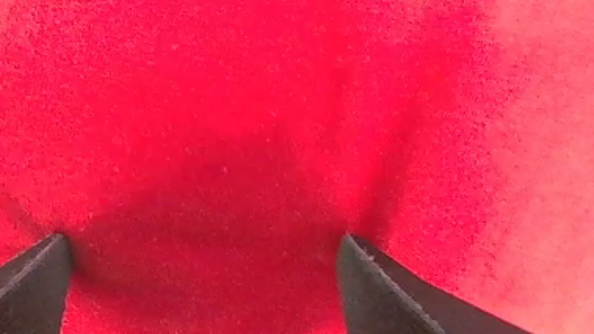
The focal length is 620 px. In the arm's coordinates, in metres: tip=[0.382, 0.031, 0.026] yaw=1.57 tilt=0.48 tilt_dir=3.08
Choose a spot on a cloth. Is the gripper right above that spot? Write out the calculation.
Cloth: pixel (207, 21)
Spot straight below the gripper: (201, 245)
Error right in the picture: about 0.002 m
Error up in the picture: about 0.053 m
Picture right, in the arm's axes = (cos(yaw), sin(yaw)) = (cos(1.57), sin(1.57)) = (0.001, 1.000)
Picture up, in the arm's axes = (-sin(yaw), cos(yaw)) = (-1.000, 0.001)
Move = error right * picture right + error up * picture up = 0.002 * (0.001, 1.000) + 0.053 * (-1.000, 0.001) = (-0.053, 0.002) m
Target = tip + move = (0.382, 0.031) + (-0.053, 0.002) = (0.329, 0.033) m
Distance to move = sqrt((-0.053)^2 + 0.002^2) = 0.053 m
Lined up (within 0.02 m)? 0.053 >= 0.02, so no
